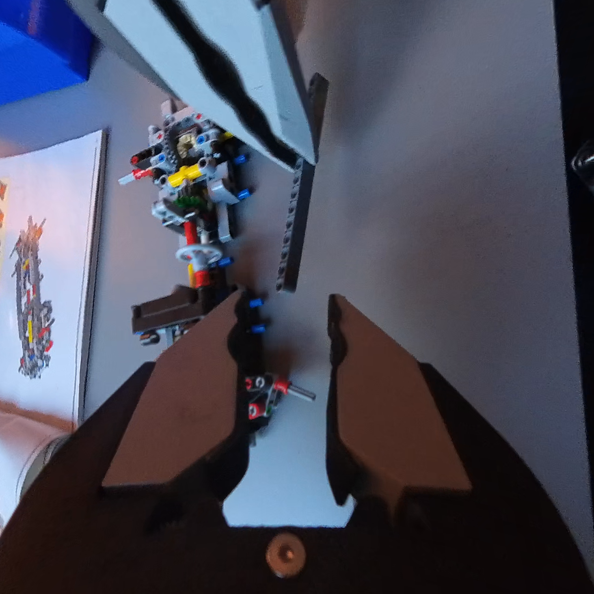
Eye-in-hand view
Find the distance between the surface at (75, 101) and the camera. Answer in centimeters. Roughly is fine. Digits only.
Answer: 32
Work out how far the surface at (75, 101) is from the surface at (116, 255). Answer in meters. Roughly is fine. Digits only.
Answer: 0.17
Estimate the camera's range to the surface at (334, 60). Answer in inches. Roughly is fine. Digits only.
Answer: 8
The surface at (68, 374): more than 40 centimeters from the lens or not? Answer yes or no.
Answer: no
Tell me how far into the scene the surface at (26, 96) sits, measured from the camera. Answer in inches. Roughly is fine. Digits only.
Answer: 14
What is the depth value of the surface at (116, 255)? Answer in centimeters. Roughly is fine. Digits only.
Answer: 27
